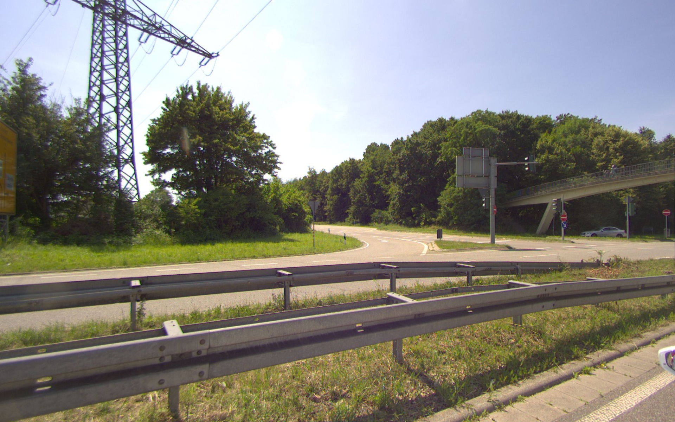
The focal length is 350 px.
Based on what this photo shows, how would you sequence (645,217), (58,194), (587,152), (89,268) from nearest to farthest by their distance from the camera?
(89,268) < (58,194) < (587,152) < (645,217)

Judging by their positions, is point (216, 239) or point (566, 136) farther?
point (566, 136)

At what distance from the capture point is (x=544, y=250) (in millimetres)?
18056

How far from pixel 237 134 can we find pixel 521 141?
4651cm

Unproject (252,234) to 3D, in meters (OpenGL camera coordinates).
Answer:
(-6.15, -1.40, -24.43)

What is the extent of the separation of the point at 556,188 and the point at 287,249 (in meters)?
40.7

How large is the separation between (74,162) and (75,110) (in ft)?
9.65

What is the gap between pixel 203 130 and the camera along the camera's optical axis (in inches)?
1063

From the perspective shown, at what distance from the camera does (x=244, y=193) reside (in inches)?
1155

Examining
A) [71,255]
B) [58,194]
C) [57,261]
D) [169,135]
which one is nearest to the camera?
[57,261]

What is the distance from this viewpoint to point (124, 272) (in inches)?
423

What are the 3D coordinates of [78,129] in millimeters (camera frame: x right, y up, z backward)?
(-15525, 4805, -20515)

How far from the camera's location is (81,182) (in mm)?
19265

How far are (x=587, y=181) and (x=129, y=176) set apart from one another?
153 ft

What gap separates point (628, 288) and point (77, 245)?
1912 centimetres

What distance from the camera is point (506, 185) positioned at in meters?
57.2

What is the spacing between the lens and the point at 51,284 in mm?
8485

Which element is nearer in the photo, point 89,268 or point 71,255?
point 89,268

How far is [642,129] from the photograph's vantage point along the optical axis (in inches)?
2415

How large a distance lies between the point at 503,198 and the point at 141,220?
47569mm

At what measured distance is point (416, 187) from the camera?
66110 millimetres

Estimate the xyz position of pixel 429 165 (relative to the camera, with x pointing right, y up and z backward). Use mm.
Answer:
(16731, 8572, -64698)

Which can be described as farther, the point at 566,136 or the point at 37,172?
the point at 566,136
